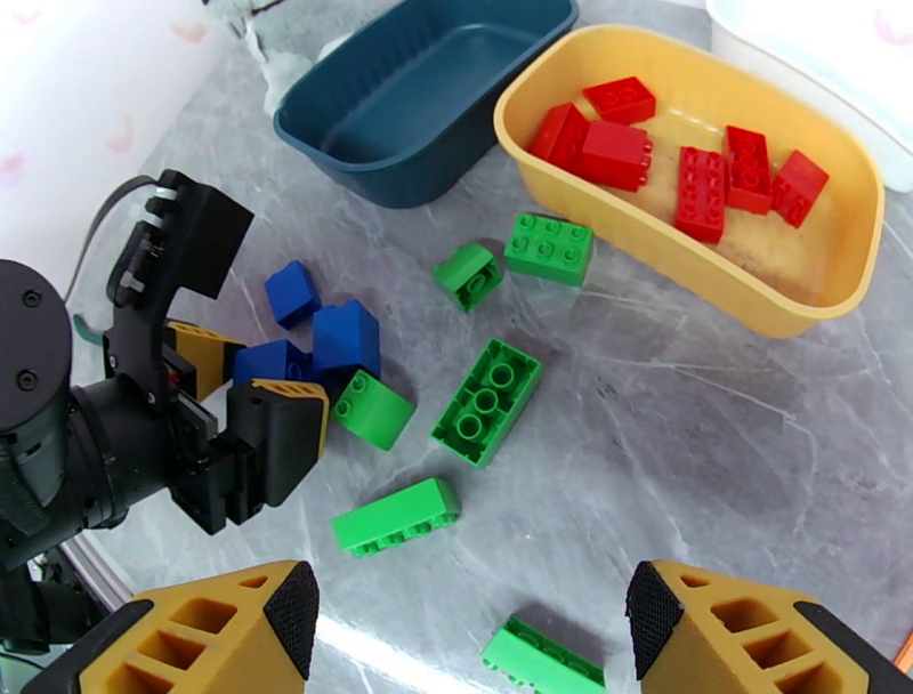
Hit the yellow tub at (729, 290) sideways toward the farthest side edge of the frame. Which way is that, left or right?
Left

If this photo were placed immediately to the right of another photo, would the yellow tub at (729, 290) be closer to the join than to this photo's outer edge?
No

